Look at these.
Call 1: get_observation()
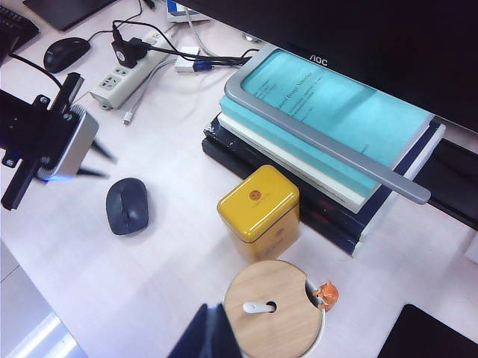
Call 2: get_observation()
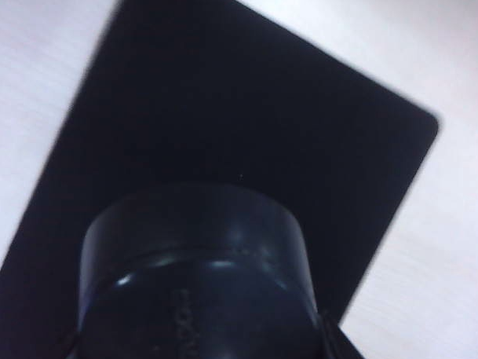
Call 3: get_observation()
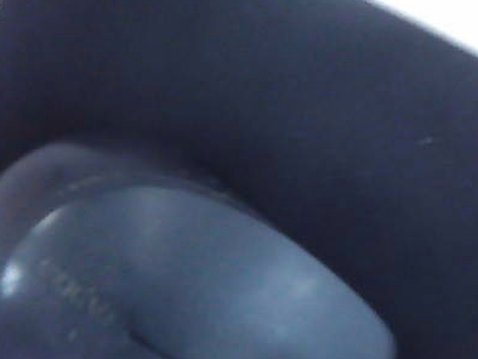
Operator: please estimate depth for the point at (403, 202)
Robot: 14.2 cm
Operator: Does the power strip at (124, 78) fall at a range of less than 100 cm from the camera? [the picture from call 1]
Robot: Yes
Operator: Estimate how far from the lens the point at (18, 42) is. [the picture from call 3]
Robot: 13.0 cm
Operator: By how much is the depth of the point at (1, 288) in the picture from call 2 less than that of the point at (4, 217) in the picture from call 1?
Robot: 39.9 cm
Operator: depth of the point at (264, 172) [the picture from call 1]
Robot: 39.0 cm
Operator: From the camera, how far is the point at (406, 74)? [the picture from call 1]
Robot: 32.6 cm
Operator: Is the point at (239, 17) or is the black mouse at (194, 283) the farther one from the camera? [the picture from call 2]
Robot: The point at (239, 17)
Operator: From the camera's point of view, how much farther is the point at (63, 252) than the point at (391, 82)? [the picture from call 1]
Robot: 18.0 cm
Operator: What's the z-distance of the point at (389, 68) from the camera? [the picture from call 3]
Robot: 13.6 cm
